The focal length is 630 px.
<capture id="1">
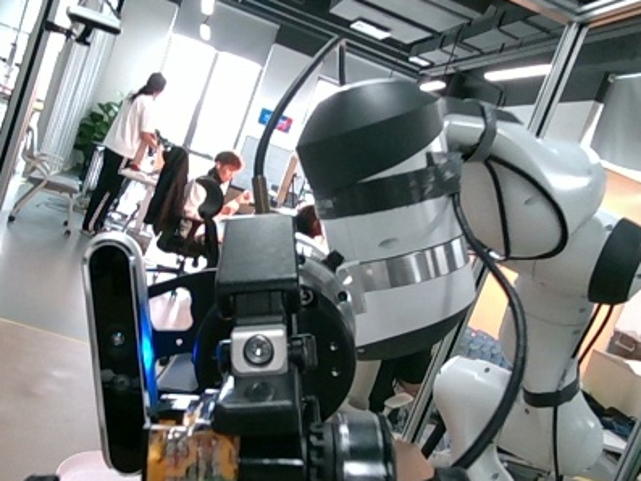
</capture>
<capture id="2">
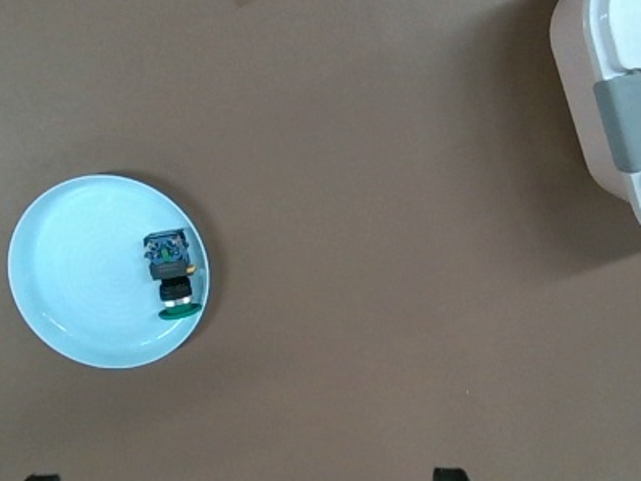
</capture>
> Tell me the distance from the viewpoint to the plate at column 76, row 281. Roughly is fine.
~58 centimetres
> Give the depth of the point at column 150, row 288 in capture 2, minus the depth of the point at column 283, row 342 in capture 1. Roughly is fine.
35 centimetres
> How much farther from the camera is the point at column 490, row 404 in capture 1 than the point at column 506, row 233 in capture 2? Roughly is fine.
35 centimetres
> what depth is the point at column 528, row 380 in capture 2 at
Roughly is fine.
~62 centimetres
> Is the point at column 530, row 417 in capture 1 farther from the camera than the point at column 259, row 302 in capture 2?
Yes
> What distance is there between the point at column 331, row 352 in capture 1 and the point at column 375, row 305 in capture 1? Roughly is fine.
~11 centimetres
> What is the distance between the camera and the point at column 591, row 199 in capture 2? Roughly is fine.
~58 centimetres
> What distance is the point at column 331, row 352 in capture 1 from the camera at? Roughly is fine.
~29 centimetres
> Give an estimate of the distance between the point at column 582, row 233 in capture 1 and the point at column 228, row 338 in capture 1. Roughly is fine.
~53 centimetres
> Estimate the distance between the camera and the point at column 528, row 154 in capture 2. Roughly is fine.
~57 centimetres
